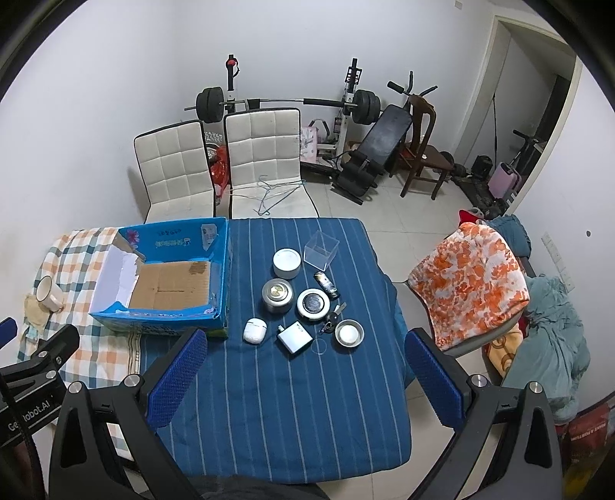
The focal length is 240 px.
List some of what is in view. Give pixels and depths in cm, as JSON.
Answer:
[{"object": "white jar", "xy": [286, 262], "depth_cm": 57.1}, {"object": "metal tin", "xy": [277, 295], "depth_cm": 50.4}, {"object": "small metal bowl", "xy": [349, 333], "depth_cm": 48.9}, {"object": "round black-and-white case", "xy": [313, 304], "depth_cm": 52.2}, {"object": "silver flask", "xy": [295, 338], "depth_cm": 46.7}, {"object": "lighter", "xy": [325, 285], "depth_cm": 57.4}]

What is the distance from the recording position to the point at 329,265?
2.029 ft

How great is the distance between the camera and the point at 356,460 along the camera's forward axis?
0.328 meters

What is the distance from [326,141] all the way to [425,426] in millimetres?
2486

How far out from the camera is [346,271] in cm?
61.2

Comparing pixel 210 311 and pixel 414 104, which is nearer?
pixel 210 311

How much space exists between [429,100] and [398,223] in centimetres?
148.2

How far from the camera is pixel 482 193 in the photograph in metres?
2.214

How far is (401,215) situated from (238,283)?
1.695m

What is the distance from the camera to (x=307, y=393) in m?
0.418

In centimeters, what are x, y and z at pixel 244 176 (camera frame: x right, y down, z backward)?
(-35.1, -40.9, -124.6)

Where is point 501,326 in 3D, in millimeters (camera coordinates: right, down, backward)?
(591, 224, -511)

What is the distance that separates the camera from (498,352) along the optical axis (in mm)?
1050

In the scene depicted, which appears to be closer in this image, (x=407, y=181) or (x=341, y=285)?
(x=341, y=285)

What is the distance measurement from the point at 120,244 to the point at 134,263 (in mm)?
68

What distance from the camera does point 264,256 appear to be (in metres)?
0.618

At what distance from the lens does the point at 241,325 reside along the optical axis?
498mm

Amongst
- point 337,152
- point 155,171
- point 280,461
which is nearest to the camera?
point 280,461
